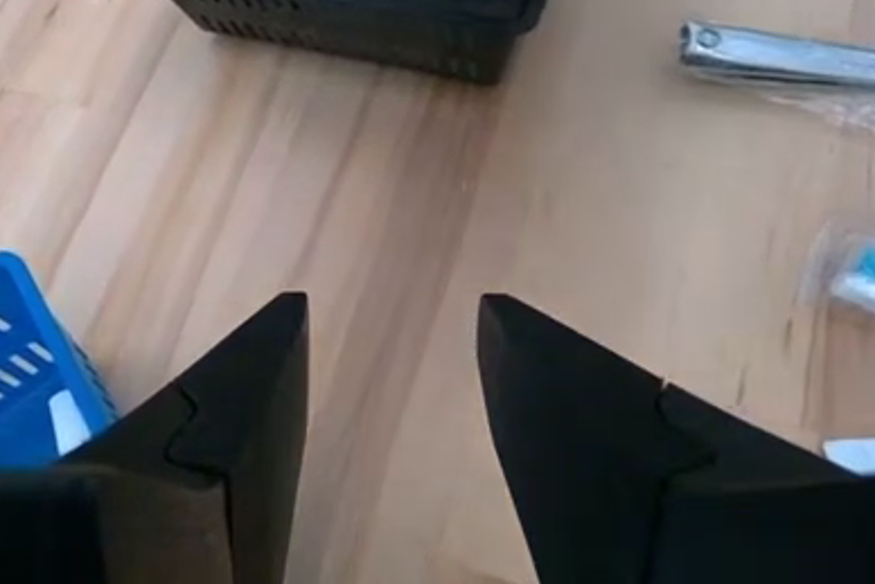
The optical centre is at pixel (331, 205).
> What is the vector from the point where the gripper's fingertips close together to the white-capped toothpaste tube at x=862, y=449? Camera axes: x forward, y left, z up. Unit: m.
(0.087, -0.134, -0.047)
